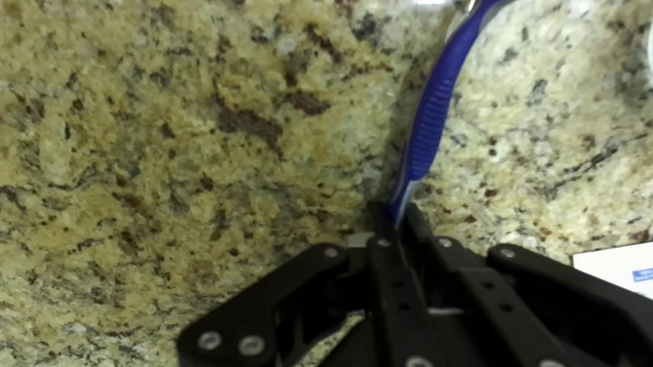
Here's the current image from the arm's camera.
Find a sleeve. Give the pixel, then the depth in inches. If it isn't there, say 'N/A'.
N/A
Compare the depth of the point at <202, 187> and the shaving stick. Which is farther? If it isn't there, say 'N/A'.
the point at <202, 187>
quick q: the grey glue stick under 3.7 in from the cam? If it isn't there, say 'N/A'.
N/A
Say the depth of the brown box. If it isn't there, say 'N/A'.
N/A
